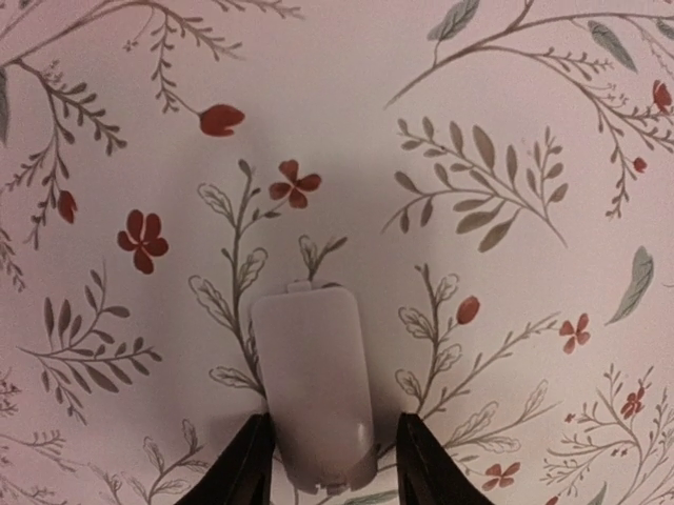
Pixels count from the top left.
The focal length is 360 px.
Prompt: What is the distance between the camera and the point at 310,142 (cm)?
Response: 9 cm

Prompt: How distant is the point at 310,142 from the point at 344,316 (cm)?
Response: 4 cm

Prompt: camera to the point at 344,316 distance pls
I need it in cm.
Response: 9 cm

